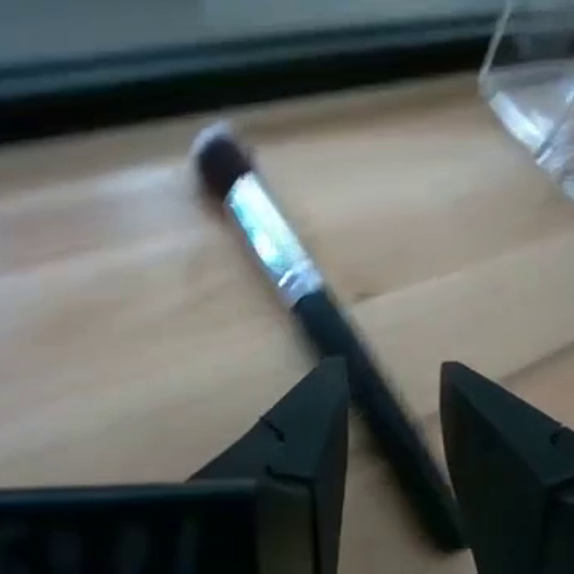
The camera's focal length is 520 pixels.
Operator: The silver ferrule located at (278, 254) left of the gripper? Write 1 for yes and 0 for no.
Robot: 1
Operator: How deep is the silver ferrule located at (278, 254) relative to the fingertips, in the gripper's pointing direction? No need to be exact.
Robot: 5 centimeters
